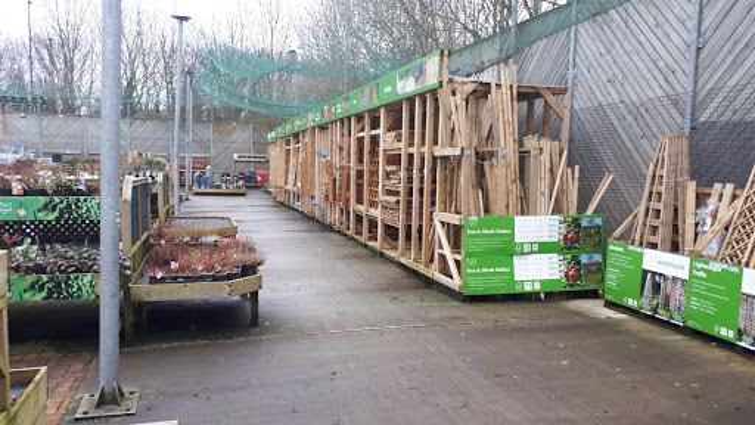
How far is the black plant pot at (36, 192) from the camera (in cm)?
674.2
